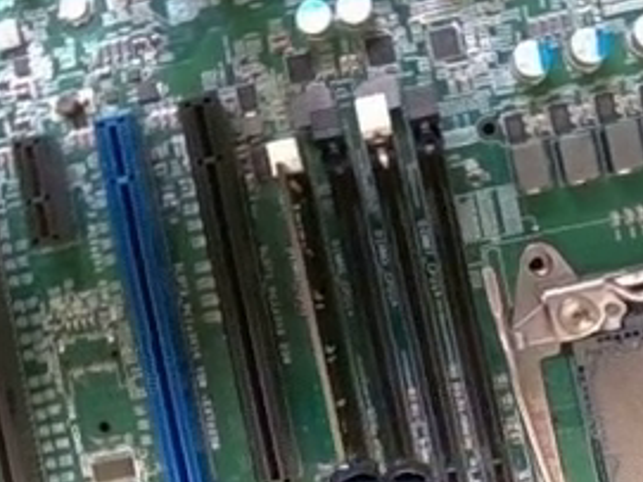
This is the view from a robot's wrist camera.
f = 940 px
Guess how far point (274, 46) is from the lens. Measure in inches. No need to be exact. -> Roughly 9 inches from the viewpoint.
The motherboard at (596, 13) to point (141, 100), how far, in inches? No need to be exact. -> It's about 4 inches.
The motherboard at (596, 13) is how far from the camera, in inches? No need to be exact. -> Depth: 8 inches.
how far away is point (546, 316) from the camera in this shot
Measure in inches. No need to be exact. -> It's roughly 8 inches from the lens.
how far between point (274, 46) and point (266, 369)
Measure in inches. No need to be exact. -> Best guess: 3 inches.
How far back from the lens is point (141, 100), in inches? No need to be exact. -> 9 inches, roughly.
